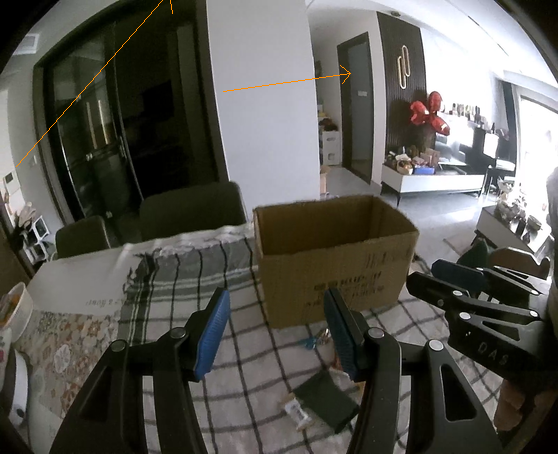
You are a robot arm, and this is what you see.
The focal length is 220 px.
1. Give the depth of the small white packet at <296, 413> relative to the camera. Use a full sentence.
The distance from the camera to the small white packet at <296, 413> comes out to 20.2 centimetres.
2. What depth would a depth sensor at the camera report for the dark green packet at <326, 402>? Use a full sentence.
Relative to the camera, the dark green packet at <326, 402> sits at a depth of 21.2 centimetres.
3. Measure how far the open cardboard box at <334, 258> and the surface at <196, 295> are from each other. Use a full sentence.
The direct distance between the open cardboard box at <334, 258> and the surface at <196, 295> works out to 29.1 centimetres.
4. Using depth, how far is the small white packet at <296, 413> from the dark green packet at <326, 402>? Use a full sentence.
The vector from the small white packet at <296, 413> to the dark green packet at <326, 402> has a length of 4.0 centimetres.
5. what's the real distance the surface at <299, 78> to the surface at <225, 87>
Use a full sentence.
From the surface at <299, 78> to the surface at <225, 87> it is 42.6 centimetres.
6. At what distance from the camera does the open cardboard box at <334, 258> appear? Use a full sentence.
The distance from the camera to the open cardboard box at <334, 258> comes out to 25.3 centimetres.
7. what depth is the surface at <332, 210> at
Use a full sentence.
From the look of it, the surface at <332, 210> is 37.9 centimetres from the camera.
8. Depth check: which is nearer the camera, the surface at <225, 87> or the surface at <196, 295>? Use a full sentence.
Depth-wise, of the surface at <225, 87> and the surface at <196, 295>, the nearer is the surface at <196, 295>.
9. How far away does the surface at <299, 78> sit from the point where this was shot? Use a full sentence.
The range from the camera to the surface at <299, 78> is 99.8 centimetres.
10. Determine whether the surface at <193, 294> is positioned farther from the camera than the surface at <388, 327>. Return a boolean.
True
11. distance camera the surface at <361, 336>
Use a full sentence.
From the viewpoint of this photo, the surface at <361, 336> is 7.7 centimetres away.
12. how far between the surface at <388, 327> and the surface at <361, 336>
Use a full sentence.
The vector from the surface at <388, 327> to the surface at <361, 336> has a length of 28.9 centimetres.
